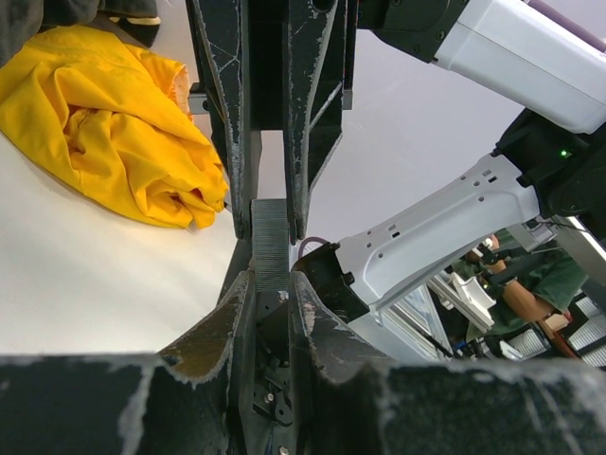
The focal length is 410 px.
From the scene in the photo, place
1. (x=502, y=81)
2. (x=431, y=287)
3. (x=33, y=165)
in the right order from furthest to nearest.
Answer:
(x=431, y=287), (x=33, y=165), (x=502, y=81)

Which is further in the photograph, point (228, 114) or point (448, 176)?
point (448, 176)

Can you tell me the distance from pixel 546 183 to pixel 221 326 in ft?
1.238

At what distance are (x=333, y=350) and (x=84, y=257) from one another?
38.4 cm

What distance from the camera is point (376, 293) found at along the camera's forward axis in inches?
17.02

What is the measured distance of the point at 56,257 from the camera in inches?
14.45

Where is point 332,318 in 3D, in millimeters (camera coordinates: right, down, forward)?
(7, 22, 99)

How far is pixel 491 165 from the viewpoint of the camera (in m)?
0.410

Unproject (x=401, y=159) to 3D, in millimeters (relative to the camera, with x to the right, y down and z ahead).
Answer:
(168, -117, 721)

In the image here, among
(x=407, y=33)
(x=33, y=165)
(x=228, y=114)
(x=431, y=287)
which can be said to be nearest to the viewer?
(x=228, y=114)

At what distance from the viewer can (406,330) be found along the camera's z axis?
2.965 ft

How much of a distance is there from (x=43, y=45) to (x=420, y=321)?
0.918 m

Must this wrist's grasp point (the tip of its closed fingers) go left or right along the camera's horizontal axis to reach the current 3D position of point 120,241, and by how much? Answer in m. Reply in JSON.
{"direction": "left", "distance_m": 0.192}

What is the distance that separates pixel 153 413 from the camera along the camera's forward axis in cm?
3.6

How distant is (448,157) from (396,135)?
10.0 cm

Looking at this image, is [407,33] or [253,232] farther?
[407,33]

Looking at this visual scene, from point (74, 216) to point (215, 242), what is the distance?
0.205 meters

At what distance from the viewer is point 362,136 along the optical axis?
703mm

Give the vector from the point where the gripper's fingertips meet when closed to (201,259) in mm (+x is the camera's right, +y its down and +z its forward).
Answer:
(-123, 23, 383)

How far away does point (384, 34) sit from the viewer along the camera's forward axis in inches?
9.80

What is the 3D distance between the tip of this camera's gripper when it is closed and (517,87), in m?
0.266

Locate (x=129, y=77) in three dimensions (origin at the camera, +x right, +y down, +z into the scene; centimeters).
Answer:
(-23.1, -19.9, 52.7)

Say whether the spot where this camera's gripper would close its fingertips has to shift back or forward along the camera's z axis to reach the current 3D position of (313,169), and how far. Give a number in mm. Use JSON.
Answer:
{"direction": "forward", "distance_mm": 22}

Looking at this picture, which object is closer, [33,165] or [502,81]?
[502,81]

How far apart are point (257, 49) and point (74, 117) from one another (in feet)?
1.230

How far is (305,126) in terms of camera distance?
0.138 metres

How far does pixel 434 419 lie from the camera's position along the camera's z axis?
3.1 cm
